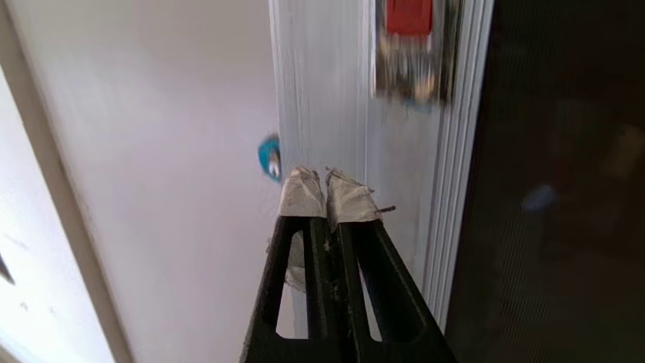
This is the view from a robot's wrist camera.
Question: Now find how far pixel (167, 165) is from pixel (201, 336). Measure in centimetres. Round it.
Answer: 32cm

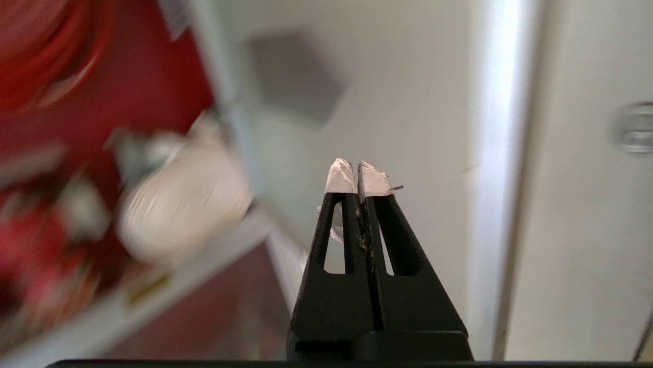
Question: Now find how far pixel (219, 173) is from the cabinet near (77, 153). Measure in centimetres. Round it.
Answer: 26cm

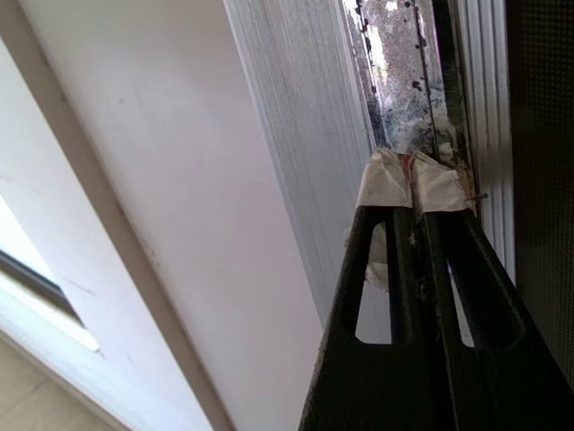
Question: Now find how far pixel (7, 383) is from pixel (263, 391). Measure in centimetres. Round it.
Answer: 171cm

